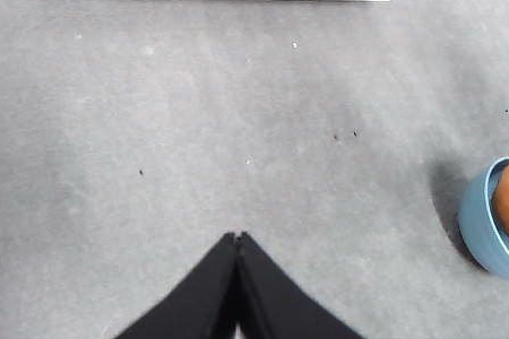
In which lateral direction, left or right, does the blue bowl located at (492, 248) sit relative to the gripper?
right

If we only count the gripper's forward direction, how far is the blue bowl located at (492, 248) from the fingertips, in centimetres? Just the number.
27.8

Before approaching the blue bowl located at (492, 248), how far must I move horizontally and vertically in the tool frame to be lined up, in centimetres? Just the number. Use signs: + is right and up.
[21.8, -16.4]

